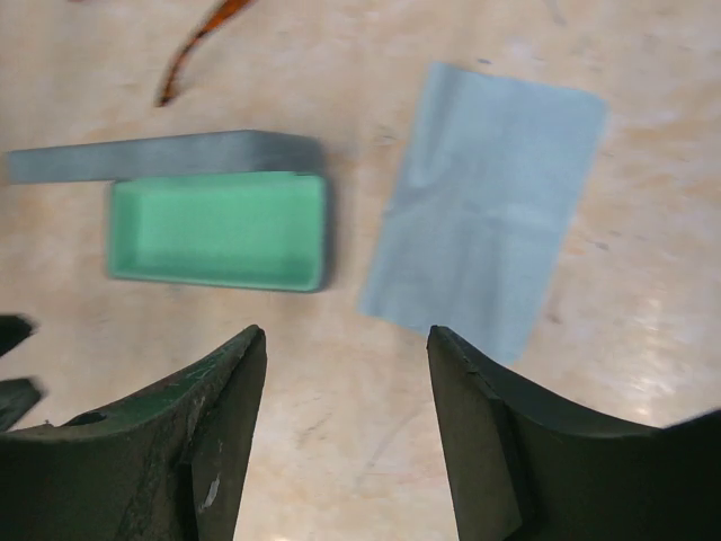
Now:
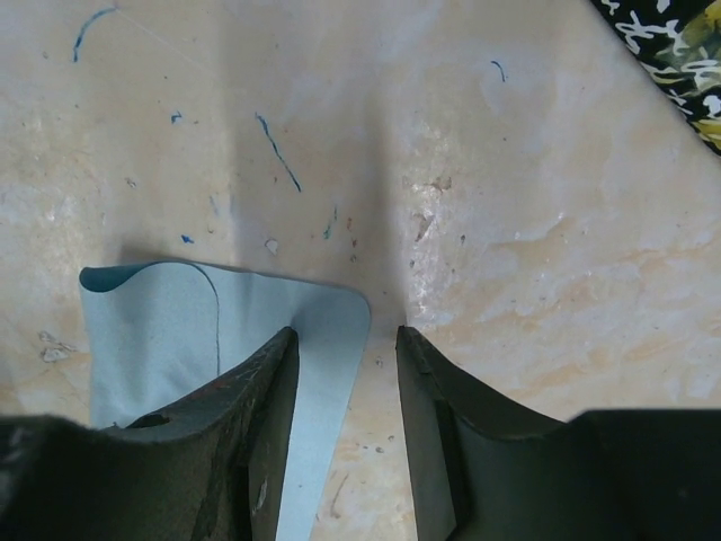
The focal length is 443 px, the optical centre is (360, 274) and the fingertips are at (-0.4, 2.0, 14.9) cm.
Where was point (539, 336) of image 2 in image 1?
out of view
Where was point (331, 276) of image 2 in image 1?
[580, 85]
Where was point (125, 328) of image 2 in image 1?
[434, 120]
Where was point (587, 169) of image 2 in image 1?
out of view
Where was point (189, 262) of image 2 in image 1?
[484, 75]
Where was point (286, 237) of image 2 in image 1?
[551, 57]
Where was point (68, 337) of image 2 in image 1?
[397, 129]
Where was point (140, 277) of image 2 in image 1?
[452, 85]
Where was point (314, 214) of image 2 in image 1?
[573, 41]
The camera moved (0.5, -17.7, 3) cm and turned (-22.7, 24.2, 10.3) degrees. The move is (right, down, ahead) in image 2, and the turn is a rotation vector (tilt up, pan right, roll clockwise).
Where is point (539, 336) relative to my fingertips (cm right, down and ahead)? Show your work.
Match in image 1: out of view, so can't triangulate
Estimated depth ≈ 16.0 cm
Right of the camera = (x − centre x) × depth / focal length = (539 − 360) × 16.0 / 443 = 6.5 cm
Down from the camera = (y − centre y) × depth / focal length = (336 − 274) × 16.0 / 443 = 2.2 cm
Offset = (right, down, depth) − fingertips = (6.5, 2.2, 16.0) − (-0.4, 2.0, 14.9) = (6.9, 0.2, 1.1) cm
Between the fingers? no
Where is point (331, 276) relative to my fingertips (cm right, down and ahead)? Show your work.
Match in image 1: (580, 85)
Lens distortion: small
Without the rotation = (580, 85) rotated by (22.7, -24.2, -10.3) degrees = (348, -171)
Shift in y = -171 − 276 = -447 px
Pixels from centre = -171 − 274 = -445 px
Depth = (focal length × move down − pixels from centre × move ahead) / shift = (443 × (-17.7) − (-445) × 3) / (-447) = (-7841.1 − (-1335)) / (-447) = -6506.1 / (-447) = 14.6 cm
Right of the camera = (x − centre x) × depth / focal length = (331 − 360) × 14.6 / 443 = -1.0 cm
Down from the camera = (y − centre y) × depth / focal length = (276 − 274) × 14.6 / 443 = 0.1 cm
Offset = (right, down, depth) − fingertips = (-1.0, 0.1, 14.6) − (-0.4, 2.0, 14.9) = (-0.6, -1.9, -0.3) cm
Between the fingers? maybe
